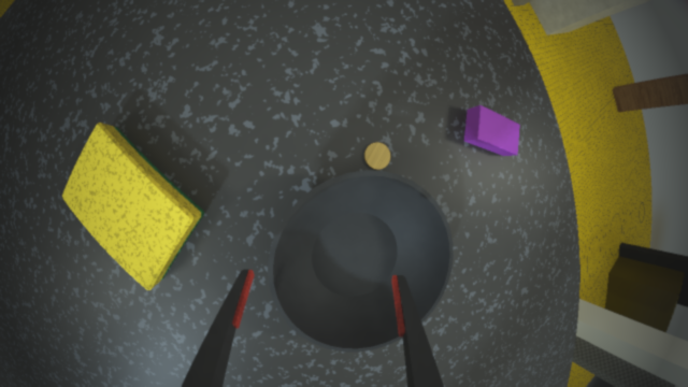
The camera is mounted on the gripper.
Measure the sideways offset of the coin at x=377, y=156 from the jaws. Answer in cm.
right: 3.4 centimetres
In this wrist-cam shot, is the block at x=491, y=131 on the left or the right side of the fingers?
right
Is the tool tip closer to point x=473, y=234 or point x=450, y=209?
point x=450, y=209
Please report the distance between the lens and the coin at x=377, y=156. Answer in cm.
18.4 centimetres
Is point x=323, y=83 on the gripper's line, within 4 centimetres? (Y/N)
N
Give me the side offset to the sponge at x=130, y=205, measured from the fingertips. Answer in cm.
left: 12.4 centimetres
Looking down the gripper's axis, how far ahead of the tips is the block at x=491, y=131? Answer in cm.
10.5 centimetres
